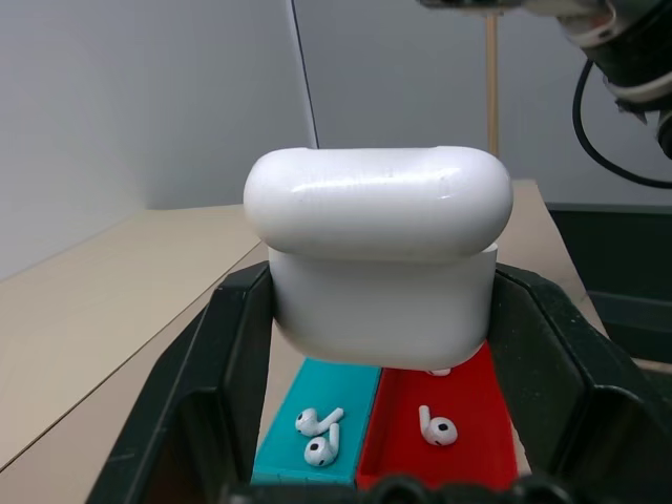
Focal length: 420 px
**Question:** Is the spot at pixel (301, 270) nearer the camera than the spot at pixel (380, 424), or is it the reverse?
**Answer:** Pretty sure it's the spot at pixel (301, 270).

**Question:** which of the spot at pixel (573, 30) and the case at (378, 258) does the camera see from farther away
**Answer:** The spot at pixel (573, 30), I'd say.

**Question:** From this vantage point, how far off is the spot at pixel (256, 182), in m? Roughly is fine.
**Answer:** Close to 0.08 meters.

